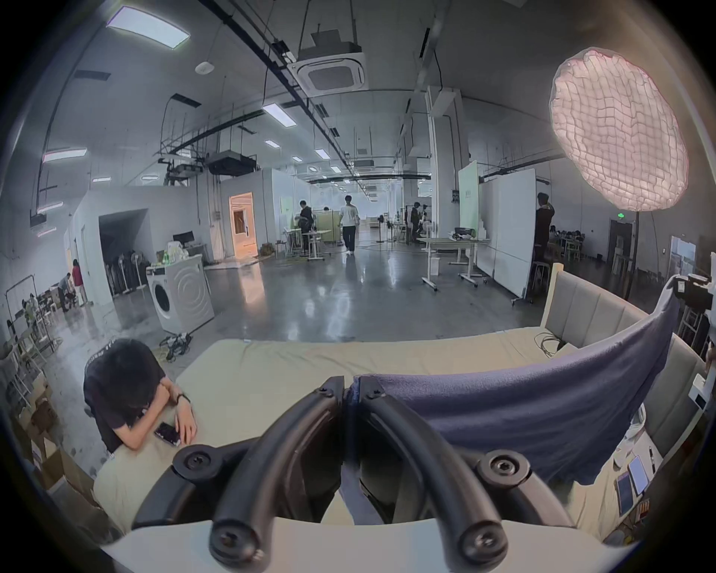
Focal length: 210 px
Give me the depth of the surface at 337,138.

Somewhere near 5.988 meters.

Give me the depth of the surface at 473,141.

Somewhere near 4.697 meters.

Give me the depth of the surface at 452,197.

Somewhere near 5.204 meters.

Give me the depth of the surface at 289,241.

Somewhere near 6.258 meters.

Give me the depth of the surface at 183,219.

Somewhere near 5.257 meters.

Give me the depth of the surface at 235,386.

Somewhere near 0.725 meters.

